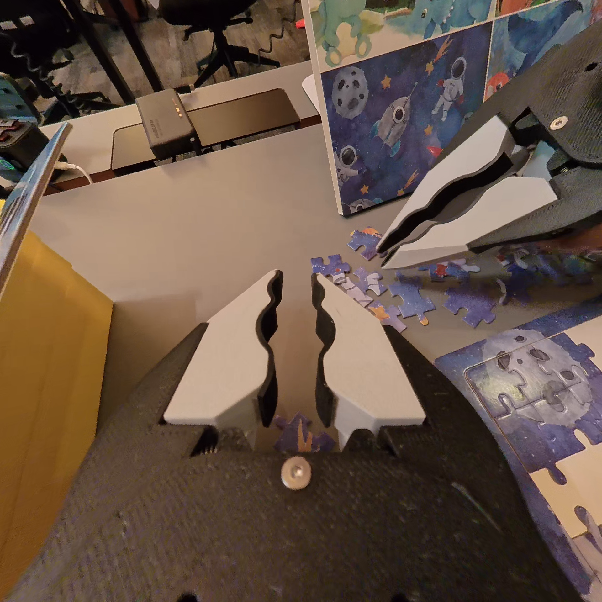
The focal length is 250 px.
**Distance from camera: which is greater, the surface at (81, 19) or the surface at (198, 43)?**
Farther: the surface at (198, 43)

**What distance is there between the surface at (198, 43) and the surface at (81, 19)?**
Approximately 143cm.

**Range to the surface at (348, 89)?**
20cm.

